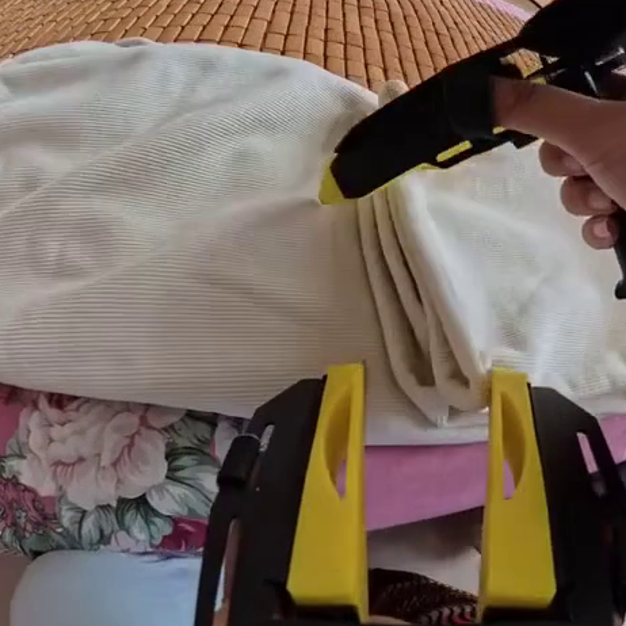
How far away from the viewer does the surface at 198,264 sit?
~24.1 cm.

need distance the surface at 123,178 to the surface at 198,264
~9.1 cm.

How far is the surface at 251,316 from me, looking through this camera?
~23.4 cm.

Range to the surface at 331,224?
~26.4 cm.

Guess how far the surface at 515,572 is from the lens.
~5.2 cm.

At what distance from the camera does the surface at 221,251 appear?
~24.8 cm.

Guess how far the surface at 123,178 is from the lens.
~25.3 cm.

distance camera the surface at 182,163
~26.6 cm.

